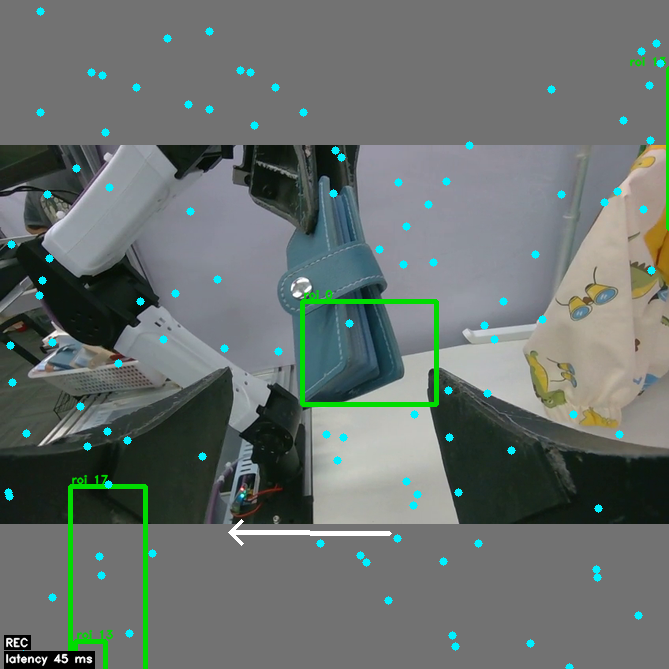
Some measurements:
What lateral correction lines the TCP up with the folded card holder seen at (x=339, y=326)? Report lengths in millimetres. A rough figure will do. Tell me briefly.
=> My estimate is 4 mm to the right.
